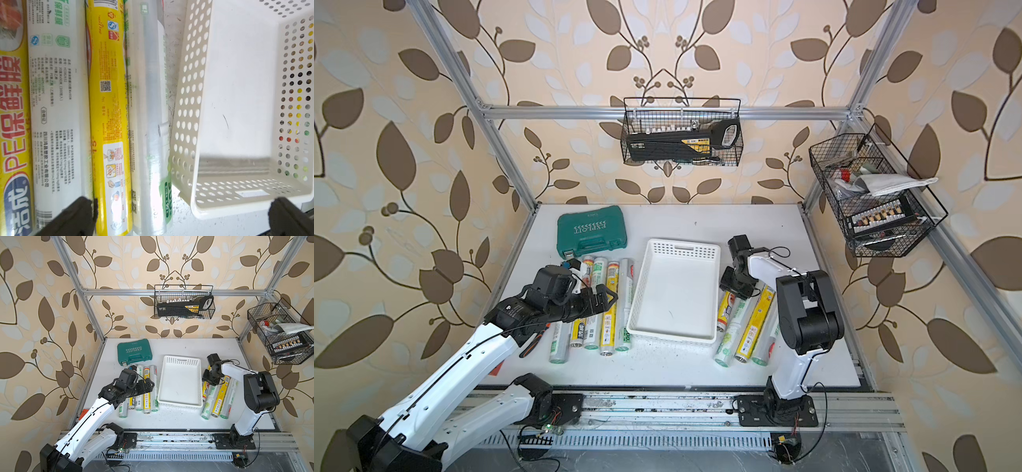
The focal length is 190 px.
What's the left-right and up-down distance between where the gripper is pointing and the barcode @ (x=105, y=87)? Reply in plain English. Answer: For the TCP to aim directly at the barcode @ (x=105, y=87), the required in-plane correction is 8.0 cm to the left and 1.3 cm up.
how much further does the gripper need to advance to be level with the barcode @ (x=105, y=87)
Reply in plain English. Answer: The gripper's remaining advance to be level with the barcode @ (x=105, y=87) is 11.6 cm.
